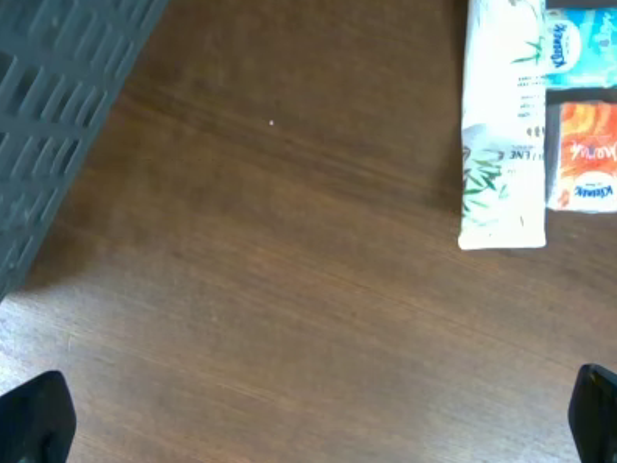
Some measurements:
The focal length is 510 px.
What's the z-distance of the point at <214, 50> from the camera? 37.1 cm from the camera.
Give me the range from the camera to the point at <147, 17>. It's about 34.5 cm away.
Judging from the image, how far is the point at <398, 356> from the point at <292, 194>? approx 14.6 cm
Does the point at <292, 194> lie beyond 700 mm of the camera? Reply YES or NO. NO.
